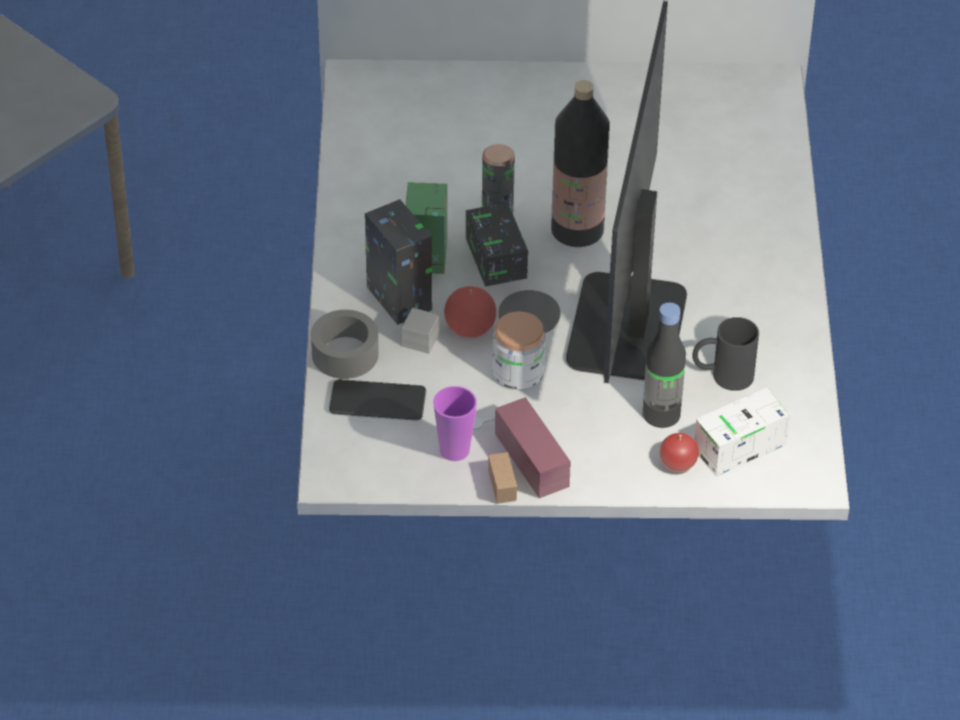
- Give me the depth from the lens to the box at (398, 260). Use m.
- about 4.54 meters
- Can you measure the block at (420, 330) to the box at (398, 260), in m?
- about 0.12 meters
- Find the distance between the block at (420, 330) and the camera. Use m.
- about 4.57 meters
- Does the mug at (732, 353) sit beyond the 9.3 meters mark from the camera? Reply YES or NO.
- NO
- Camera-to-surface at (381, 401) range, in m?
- about 4.52 meters
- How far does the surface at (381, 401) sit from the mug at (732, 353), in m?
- about 0.55 meters
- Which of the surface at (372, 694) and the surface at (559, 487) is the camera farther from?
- the surface at (372, 694)
